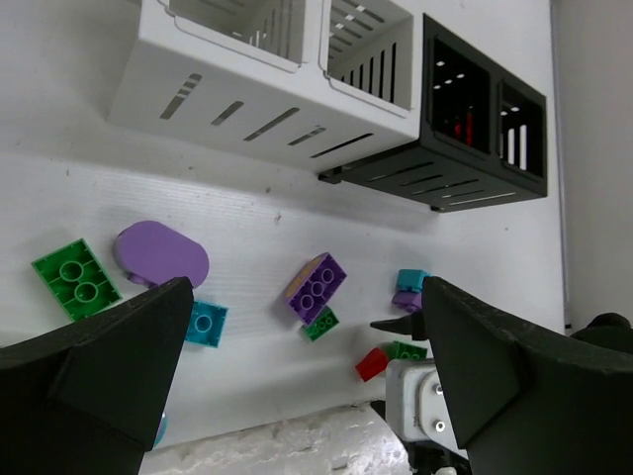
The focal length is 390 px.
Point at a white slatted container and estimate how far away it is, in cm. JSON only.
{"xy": [249, 78], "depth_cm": 20.6}
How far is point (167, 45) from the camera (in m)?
0.181
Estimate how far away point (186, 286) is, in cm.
15.0
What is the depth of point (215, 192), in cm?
32.2
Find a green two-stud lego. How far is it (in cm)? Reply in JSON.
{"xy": [399, 350], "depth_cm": 40.7}
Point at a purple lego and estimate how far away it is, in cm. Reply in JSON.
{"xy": [317, 281], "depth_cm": 35.0}
